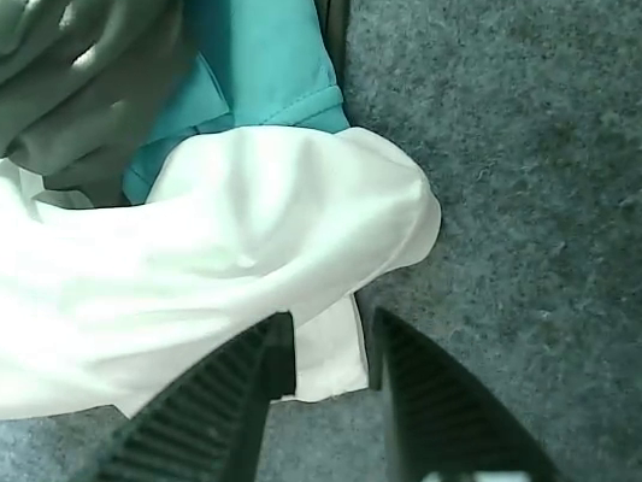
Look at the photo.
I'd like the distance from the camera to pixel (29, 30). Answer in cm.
15.3 cm
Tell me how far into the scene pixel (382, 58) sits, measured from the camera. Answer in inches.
9.5 in
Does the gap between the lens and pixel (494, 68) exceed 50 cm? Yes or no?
no
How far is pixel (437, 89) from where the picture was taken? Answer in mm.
242 mm
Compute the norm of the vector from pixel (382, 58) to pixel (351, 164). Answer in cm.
6.3 cm
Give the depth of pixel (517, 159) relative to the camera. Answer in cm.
24.3 cm
